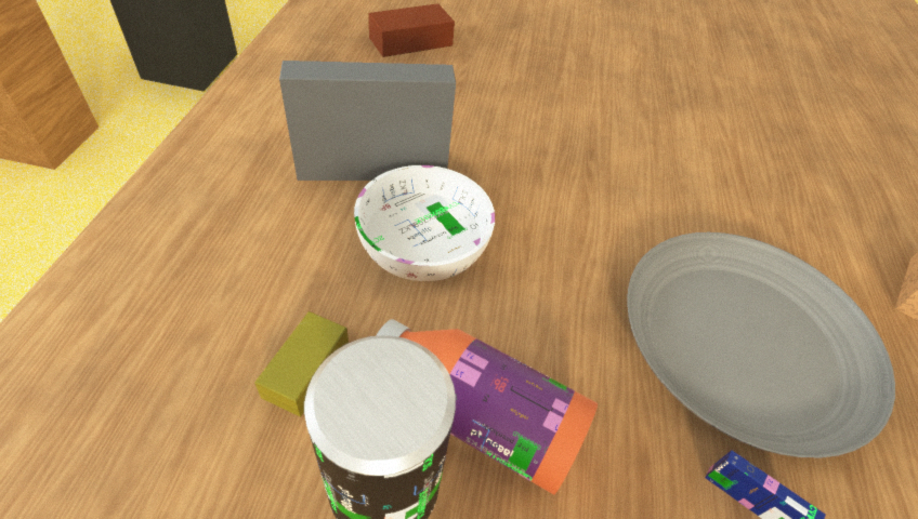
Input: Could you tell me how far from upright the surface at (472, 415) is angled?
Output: 38 deg
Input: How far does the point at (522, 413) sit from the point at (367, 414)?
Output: 10.9 cm
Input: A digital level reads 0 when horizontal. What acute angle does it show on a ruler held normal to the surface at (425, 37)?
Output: 0 deg
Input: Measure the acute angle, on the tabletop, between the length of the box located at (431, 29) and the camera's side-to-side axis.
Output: 26 deg
